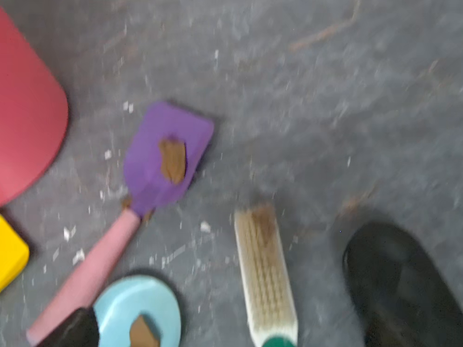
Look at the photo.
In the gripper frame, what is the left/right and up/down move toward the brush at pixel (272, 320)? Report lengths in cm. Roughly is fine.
2 right, then 11 down

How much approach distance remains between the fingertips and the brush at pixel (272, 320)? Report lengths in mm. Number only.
76

